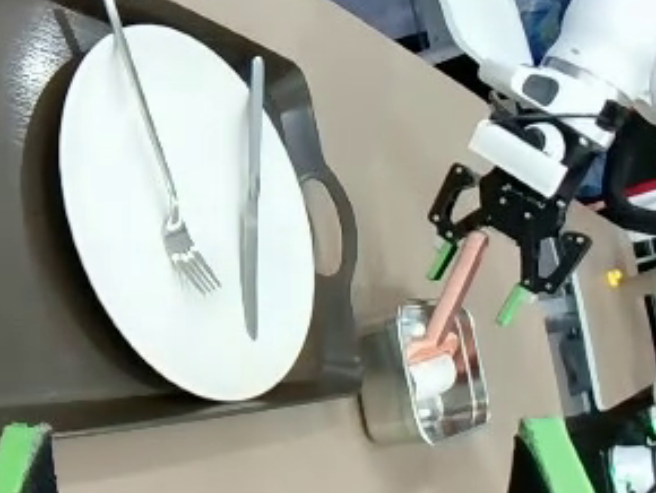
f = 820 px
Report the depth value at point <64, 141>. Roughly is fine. I'd say 44 centimetres.
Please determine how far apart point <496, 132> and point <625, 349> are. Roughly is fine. roughly 211 centimetres
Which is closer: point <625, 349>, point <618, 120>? Point <618, 120>.
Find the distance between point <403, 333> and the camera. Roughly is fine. It's about 68 centimetres away.
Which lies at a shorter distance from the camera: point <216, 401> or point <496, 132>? The nearer one is point <216, 401>.
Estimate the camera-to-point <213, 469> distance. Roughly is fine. It's 51 centimetres away.
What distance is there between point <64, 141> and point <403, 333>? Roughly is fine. I'd say 34 centimetres.
